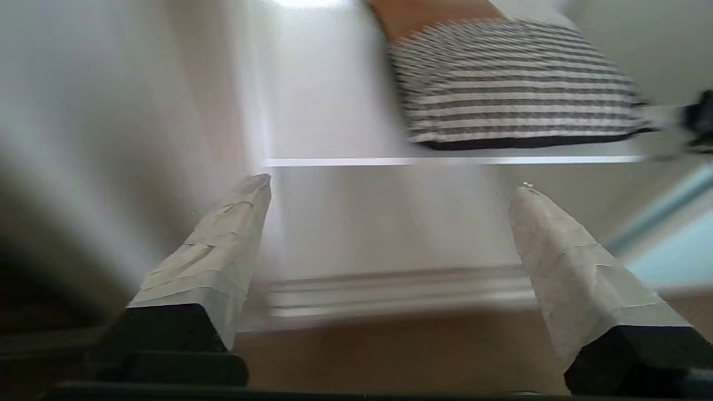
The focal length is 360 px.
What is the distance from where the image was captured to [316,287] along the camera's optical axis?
0.94 m

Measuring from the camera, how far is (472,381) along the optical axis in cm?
92.3

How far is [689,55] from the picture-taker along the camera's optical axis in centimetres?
62.7

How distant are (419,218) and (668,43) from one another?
2.194ft

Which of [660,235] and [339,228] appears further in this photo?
[339,228]

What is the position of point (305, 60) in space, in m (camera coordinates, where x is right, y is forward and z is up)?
(-0.106, 0.719, 0.285)

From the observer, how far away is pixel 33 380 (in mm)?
753

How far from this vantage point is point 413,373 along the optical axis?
2.989ft

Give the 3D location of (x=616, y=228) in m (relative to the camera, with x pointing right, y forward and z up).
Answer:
(0.538, 0.756, -0.050)

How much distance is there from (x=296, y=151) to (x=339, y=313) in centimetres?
48.8

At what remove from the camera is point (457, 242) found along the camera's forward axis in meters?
1.06

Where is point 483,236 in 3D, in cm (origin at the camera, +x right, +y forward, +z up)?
(37.3, 109.1, -9.6)

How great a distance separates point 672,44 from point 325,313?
0.89 m

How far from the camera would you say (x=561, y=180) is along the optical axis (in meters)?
0.93

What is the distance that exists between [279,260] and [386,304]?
30.1 cm

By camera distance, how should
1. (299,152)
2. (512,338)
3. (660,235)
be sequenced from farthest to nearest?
(512,338), (660,235), (299,152)

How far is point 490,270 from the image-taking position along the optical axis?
1026 millimetres

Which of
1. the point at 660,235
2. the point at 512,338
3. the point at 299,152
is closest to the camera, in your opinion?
the point at 299,152

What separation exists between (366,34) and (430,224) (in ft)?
1.84

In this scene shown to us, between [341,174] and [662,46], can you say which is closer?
[662,46]

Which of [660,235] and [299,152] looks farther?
[660,235]

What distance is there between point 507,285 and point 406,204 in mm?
367

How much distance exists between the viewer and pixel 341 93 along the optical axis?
0.68 m
